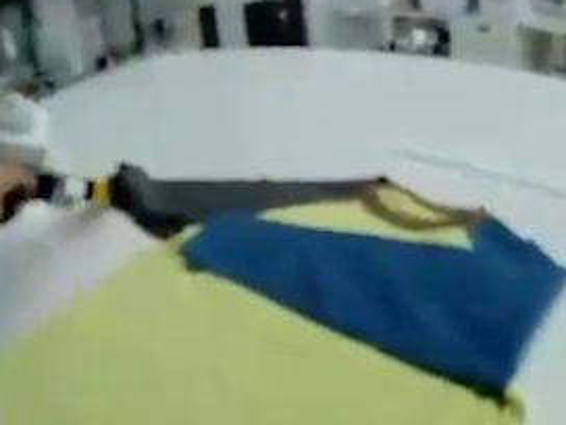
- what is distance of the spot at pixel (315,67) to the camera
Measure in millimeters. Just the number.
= 1052
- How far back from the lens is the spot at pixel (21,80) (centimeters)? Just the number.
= 457.2
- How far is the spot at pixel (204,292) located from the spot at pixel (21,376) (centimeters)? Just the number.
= 18.5
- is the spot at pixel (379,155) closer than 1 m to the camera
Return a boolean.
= true
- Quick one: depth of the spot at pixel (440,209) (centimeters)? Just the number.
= 41.8
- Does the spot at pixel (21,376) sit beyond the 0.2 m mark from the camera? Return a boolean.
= true
